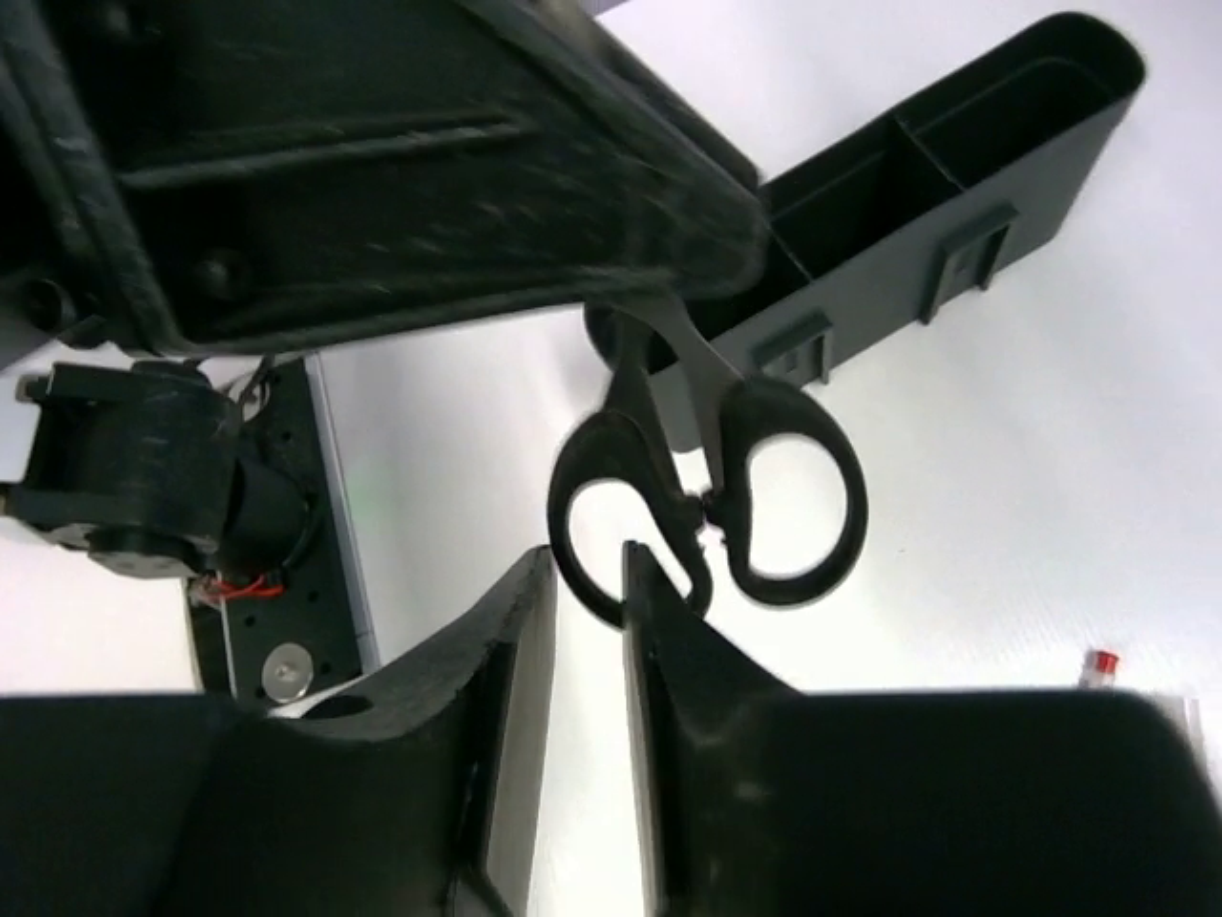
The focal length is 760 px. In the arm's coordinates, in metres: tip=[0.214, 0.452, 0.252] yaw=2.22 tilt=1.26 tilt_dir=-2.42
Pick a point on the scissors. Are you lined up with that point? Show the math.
Scissors: at (617, 444)
Where the gripper would land if lowered vertically: (713, 678)
Offset right in the picture ≈ 0.010 m, after correcting for the viewing angle (in raw pixels, the point is left of the landing spot)
Offset up in the picture ≈ 0.017 m
Picture right, in the arm's axes = (cos(yaw), sin(yaw)) = (cos(2.22), sin(2.22)) = (-0.605, 0.797)
Picture up, in the arm's axes = (-sin(yaw), cos(yaw)) = (-0.797, -0.605)
Move = offset right × picture right + offset up × picture up = 0.010 × (-0.605, 0.797) + 0.017 × (-0.797, -0.605) = (-0.020, -0.002) m
Target = tip + move = (0.214, 0.452) + (-0.020, -0.002) = (0.194, 0.450) m
Length of the move = √((-0.020)² + (-0.002)²) = 0.02010 m
Lined up (within 0.02 m)? 0.02010 ≥ 0.02, so no
